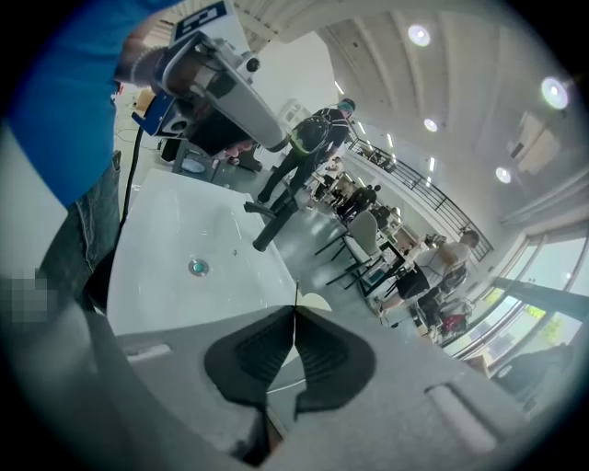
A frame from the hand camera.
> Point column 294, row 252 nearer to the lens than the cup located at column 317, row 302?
no
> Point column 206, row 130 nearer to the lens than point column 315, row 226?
yes
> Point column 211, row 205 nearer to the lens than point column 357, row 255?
yes
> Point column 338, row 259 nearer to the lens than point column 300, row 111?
yes
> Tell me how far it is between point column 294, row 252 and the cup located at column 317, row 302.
1.3 m
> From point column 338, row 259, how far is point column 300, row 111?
3.7 m
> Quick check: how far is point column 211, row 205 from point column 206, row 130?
0.4 m
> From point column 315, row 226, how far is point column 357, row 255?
1.3 m
